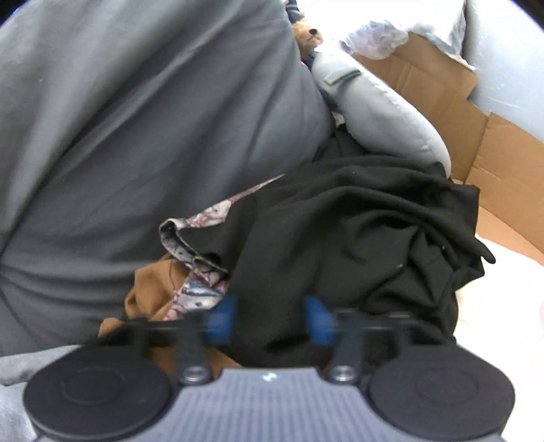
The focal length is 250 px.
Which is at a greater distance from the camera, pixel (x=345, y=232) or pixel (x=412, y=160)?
pixel (x=412, y=160)
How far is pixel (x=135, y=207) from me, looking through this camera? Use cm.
20.1
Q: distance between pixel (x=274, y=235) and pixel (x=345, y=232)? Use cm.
5.9
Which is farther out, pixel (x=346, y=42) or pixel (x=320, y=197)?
pixel (x=346, y=42)
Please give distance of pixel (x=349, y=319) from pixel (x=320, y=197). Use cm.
10.7
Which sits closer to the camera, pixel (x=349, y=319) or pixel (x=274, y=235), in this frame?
pixel (x=349, y=319)
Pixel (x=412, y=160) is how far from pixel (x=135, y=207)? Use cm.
34.2
